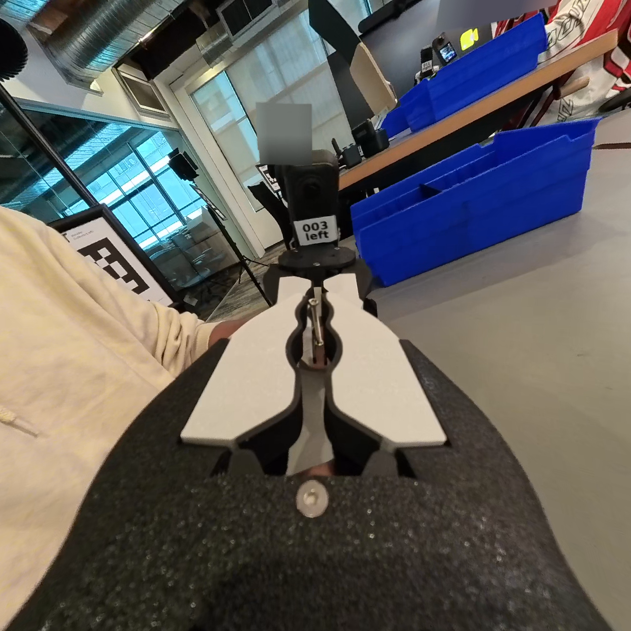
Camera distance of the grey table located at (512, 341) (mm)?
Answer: Roughly 234mm.
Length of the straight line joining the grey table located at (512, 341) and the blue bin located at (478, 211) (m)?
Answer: About 0.194m apart.
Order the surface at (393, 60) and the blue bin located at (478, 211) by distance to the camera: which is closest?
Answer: The blue bin located at (478, 211).
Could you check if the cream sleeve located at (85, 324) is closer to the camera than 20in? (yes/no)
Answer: yes
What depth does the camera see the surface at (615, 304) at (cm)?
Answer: Its depth is about 21.8cm.
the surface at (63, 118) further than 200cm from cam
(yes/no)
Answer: yes
